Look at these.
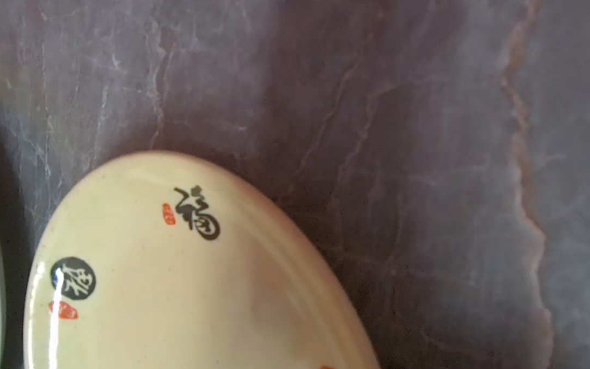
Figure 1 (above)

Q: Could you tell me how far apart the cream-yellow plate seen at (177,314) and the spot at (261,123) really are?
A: ~6.2 cm
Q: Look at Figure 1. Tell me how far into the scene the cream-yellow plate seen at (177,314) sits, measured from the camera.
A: 11.6 cm or so.
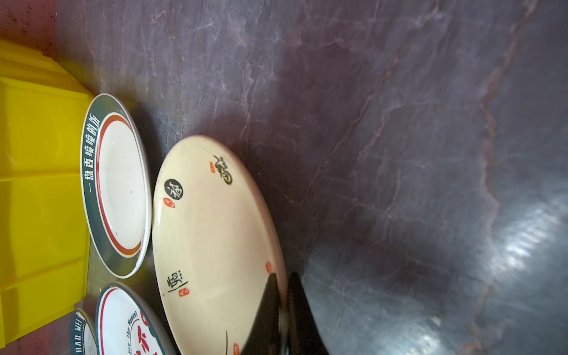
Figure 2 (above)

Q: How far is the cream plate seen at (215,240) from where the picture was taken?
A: That's 13.8 cm.
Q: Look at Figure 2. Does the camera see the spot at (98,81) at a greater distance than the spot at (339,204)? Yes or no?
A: Yes
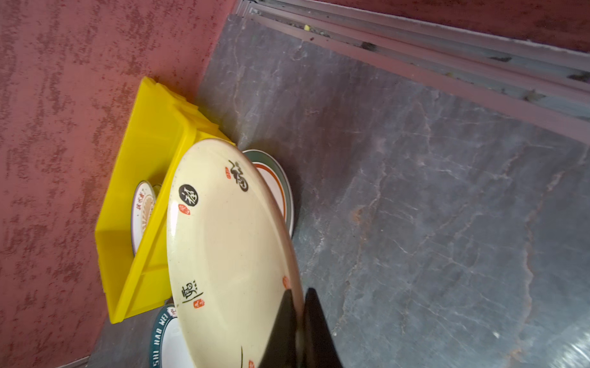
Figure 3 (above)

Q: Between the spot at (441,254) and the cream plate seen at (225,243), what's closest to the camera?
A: Should be the cream plate seen at (225,243).
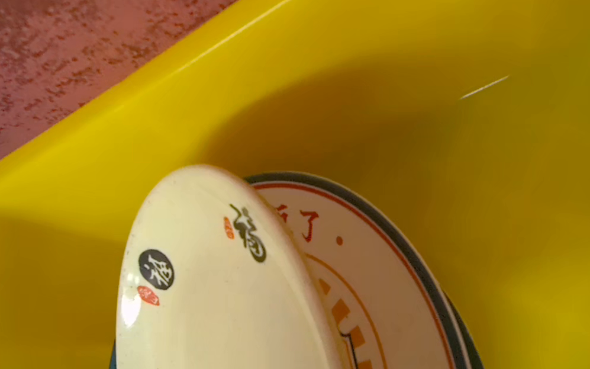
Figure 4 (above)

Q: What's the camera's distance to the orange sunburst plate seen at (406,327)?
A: Maybe 12.1 cm.
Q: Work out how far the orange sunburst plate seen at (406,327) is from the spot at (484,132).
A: About 10.1 cm.
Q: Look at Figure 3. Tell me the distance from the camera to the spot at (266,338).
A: It's roughly 12.4 cm from the lens.
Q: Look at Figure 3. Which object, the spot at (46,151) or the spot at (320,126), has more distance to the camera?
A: The spot at (46,151), it's more distant.
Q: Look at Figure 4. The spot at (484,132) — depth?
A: About 17.8 cm.
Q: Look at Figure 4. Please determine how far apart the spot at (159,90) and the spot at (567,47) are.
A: I get 16.7 cm.
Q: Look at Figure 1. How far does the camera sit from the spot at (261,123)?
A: 11.4 cm or so.
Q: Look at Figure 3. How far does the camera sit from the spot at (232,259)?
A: Approximately 15.0 cm.
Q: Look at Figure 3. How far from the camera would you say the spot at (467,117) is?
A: Somewhere near 19.0 cm.
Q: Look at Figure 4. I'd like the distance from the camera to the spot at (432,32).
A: Maybe 15.1 cm.
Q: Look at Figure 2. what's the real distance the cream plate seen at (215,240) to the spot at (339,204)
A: It comes to 8.8 cm.
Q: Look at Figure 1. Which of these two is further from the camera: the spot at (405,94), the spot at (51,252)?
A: The more distant is the spot at (51,252).
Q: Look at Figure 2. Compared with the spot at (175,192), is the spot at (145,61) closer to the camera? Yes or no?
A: No
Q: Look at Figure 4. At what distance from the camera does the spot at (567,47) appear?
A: Around 16.6 cm.
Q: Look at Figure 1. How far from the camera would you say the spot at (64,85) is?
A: Depth: 16.2 cm.
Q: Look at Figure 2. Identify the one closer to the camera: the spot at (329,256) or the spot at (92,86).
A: The closer one is the spot at (329,256).
